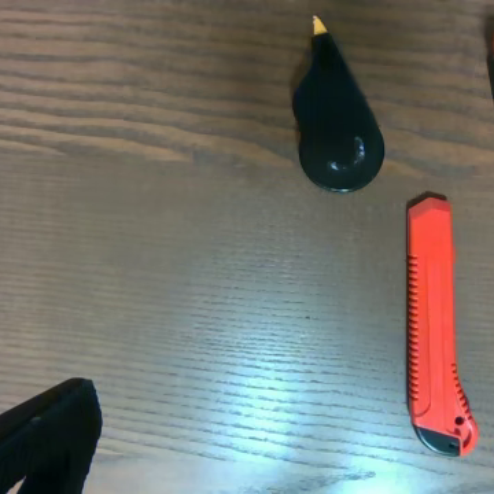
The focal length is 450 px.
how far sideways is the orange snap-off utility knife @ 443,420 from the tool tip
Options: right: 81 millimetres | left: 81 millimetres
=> right: 81 millimetres
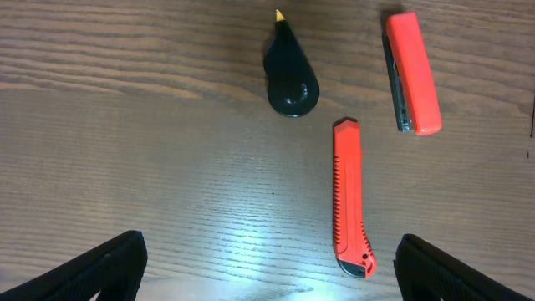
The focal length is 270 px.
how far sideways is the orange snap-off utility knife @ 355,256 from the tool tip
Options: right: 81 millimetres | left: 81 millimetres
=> right: 81 millimetres
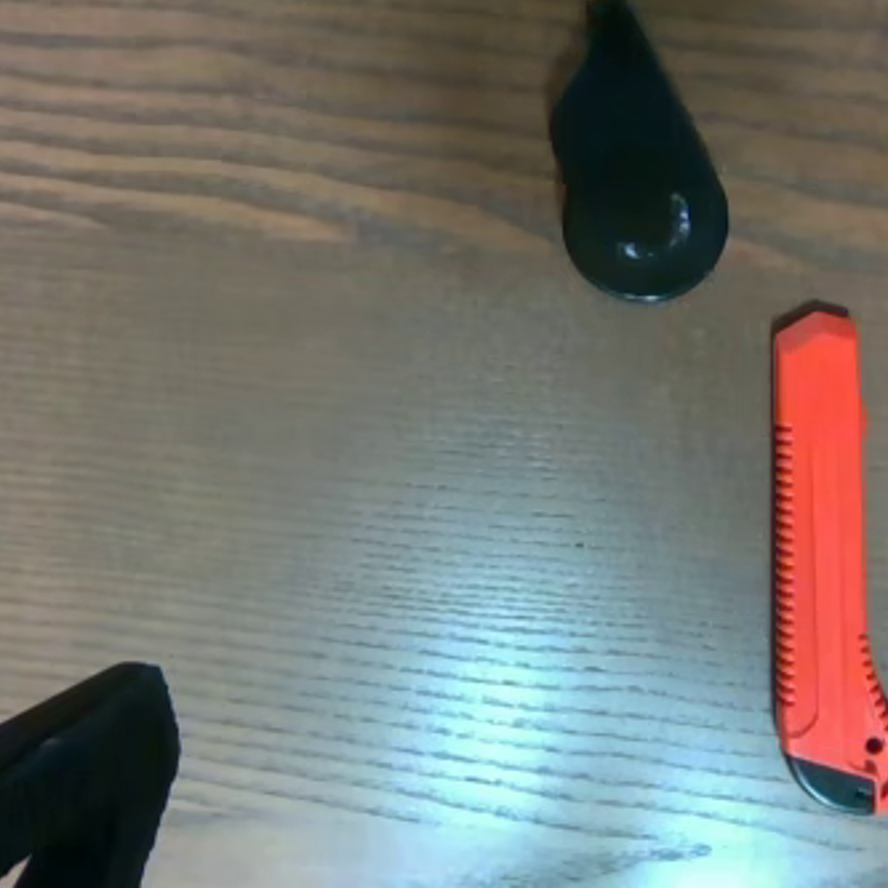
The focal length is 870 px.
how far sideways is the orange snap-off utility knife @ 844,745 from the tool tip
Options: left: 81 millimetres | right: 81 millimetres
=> right: 81 millimetres
